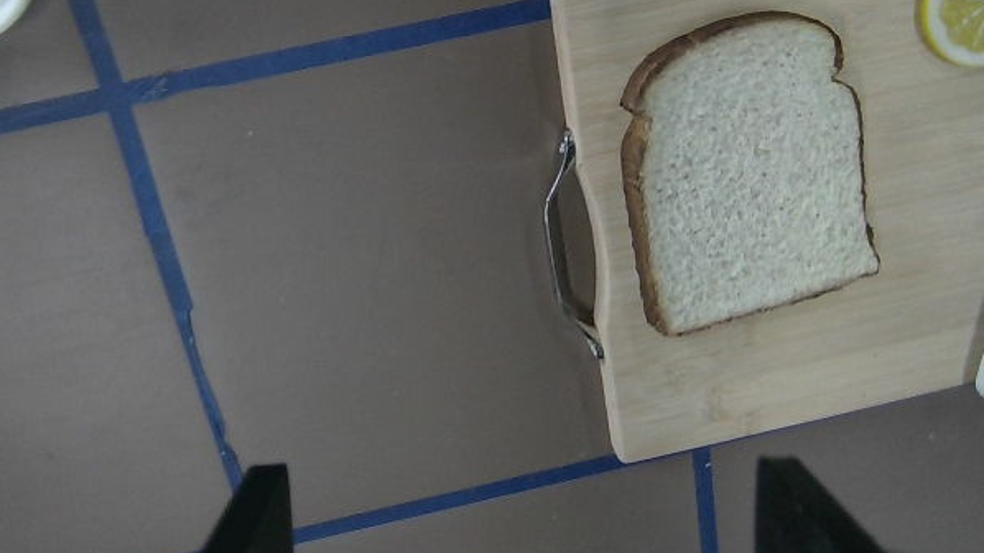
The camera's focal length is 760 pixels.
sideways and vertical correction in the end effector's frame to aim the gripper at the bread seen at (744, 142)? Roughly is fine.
Shift 11 cm to the right and 7 cm up.
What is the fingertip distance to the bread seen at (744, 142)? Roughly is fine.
I estimate 22 cm.
